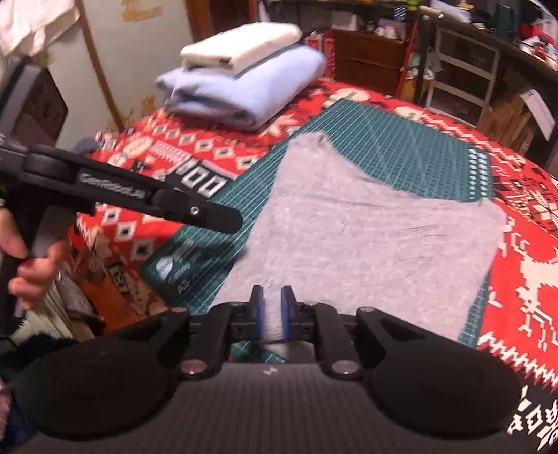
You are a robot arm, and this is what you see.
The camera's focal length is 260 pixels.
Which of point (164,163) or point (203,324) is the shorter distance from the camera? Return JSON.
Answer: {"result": "point (203,324)"}
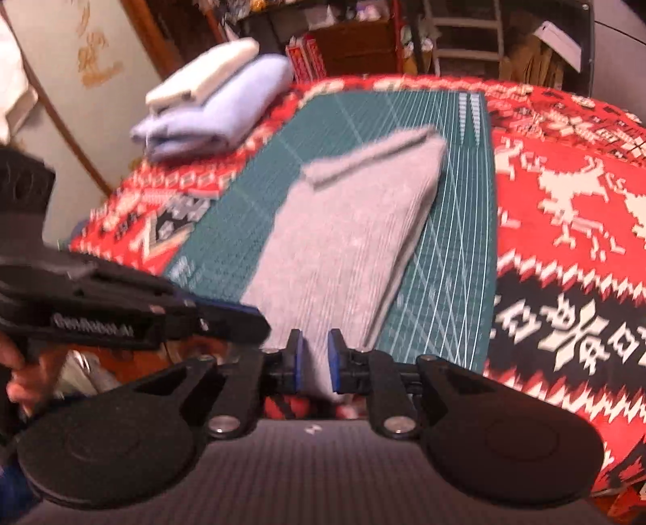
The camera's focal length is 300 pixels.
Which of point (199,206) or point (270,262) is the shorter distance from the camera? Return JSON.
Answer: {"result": "point (270,262)"}
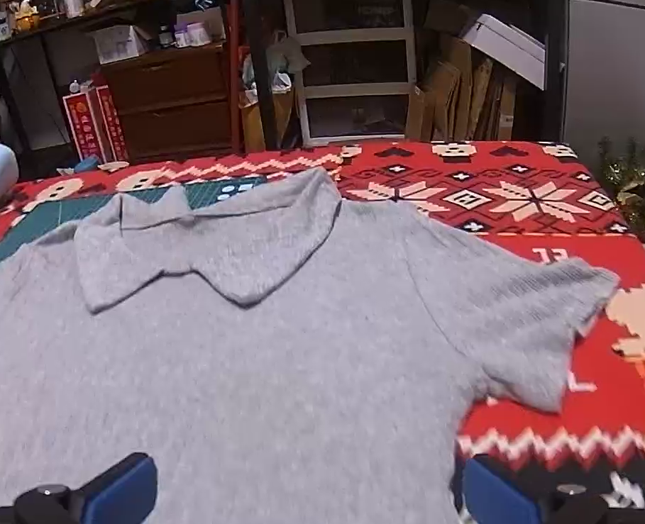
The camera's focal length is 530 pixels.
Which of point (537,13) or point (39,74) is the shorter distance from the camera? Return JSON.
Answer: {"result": "point (537,13)"}
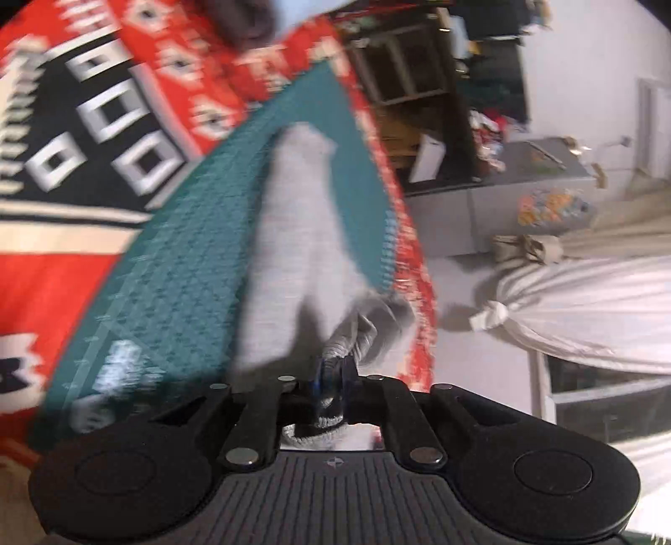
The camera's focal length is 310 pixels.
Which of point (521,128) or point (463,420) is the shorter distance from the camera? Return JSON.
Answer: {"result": "point (463,420)"}
